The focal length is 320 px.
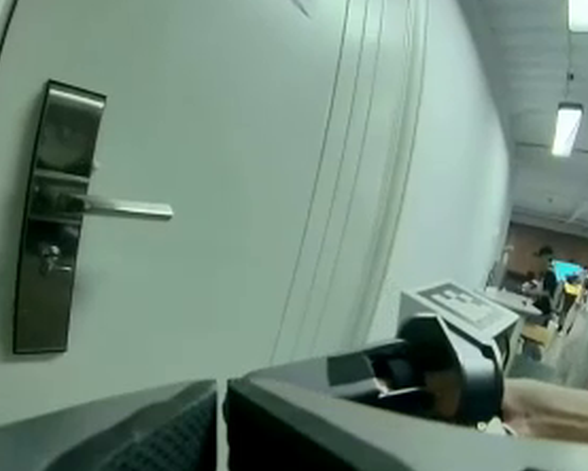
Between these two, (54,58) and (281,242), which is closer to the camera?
(54,58)

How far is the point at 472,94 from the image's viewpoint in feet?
4.938

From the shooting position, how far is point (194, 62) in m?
0.376

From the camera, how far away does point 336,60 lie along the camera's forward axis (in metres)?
0.598

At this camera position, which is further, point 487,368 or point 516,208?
point 516,208

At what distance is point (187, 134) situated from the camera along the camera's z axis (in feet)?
1.299

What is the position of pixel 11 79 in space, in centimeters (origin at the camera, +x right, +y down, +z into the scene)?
(-27.3, -16.0, 22.0)

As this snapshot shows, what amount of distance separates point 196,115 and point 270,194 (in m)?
0.191

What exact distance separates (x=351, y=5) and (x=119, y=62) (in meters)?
0.528

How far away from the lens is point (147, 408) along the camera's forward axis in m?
0.076

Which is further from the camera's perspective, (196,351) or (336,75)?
(336,75)

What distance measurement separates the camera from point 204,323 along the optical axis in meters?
0.496

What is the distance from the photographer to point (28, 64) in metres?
0.229

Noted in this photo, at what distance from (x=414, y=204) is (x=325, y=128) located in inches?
23.16

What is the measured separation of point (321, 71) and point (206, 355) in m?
0.556

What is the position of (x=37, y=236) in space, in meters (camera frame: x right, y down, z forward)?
(-0.270, 0.002, 0.270)

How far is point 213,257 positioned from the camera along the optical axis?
477 mm

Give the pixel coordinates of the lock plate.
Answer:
(60, 217)
